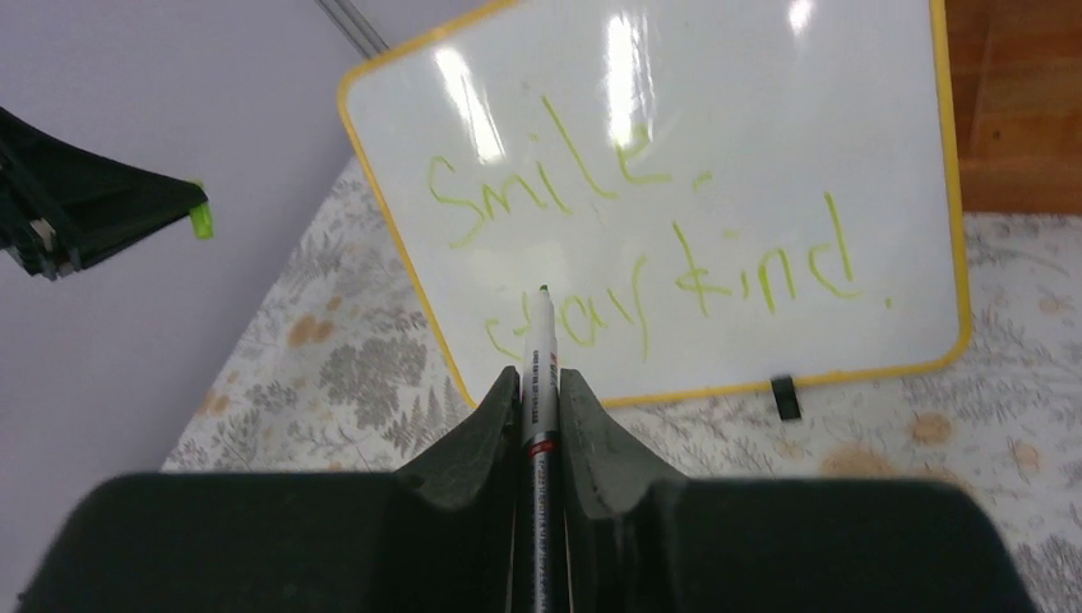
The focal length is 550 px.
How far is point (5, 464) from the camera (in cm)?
60.2
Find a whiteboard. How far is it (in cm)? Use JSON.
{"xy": [678, 158], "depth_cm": 32.1}
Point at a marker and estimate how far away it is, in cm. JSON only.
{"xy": [539, 562], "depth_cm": 9.2}
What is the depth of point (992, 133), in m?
0.395
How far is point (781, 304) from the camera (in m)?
0.336
